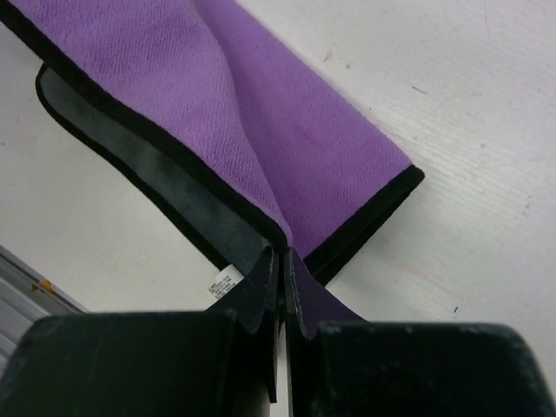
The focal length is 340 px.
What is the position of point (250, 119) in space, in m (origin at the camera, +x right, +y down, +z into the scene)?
(-0.022, -0.061, 0.220)

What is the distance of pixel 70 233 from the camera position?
0.29m

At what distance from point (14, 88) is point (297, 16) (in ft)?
0.83

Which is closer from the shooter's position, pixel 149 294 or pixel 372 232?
pixel 372 232

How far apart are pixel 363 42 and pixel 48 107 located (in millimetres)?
257

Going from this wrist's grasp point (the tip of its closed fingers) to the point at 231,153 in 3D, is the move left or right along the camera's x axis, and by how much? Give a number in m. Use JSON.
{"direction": "left", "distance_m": 0.025}

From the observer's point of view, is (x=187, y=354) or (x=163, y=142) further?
(x=163, y=142)

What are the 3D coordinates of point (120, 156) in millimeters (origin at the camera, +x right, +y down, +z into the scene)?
(-130, -45, 268)

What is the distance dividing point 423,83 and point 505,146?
62 millimetres

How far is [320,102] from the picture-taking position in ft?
0.70

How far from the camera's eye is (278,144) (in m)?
0.21

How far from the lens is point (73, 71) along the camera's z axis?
174mm

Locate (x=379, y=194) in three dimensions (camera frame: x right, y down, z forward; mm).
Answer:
(55, -12, 199)

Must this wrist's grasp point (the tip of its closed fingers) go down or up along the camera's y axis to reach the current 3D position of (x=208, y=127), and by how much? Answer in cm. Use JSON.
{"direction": "up", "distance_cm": 6.2}

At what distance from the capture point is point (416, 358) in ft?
0.10

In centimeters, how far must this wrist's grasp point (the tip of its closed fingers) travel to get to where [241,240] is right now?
9.9

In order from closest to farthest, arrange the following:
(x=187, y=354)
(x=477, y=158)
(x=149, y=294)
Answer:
(x=187, y=354) → (x=477, y=158) → (x=149, y=294)

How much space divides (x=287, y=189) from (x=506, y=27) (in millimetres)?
160

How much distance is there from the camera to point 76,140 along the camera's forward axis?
280mm

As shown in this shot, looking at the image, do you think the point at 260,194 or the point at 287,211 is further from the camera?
the point at 287,211

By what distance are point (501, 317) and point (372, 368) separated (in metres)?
0.23

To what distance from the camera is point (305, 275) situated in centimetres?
10.9

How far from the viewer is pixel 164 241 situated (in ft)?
0.87

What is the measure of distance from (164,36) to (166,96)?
4.0 cm

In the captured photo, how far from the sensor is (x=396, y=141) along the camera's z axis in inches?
8.59

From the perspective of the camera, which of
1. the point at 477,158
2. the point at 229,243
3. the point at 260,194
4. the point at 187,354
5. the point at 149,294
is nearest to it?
the point at 187,354

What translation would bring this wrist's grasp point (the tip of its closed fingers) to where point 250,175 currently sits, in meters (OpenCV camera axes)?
(-0.015, -0.037, 0.017)
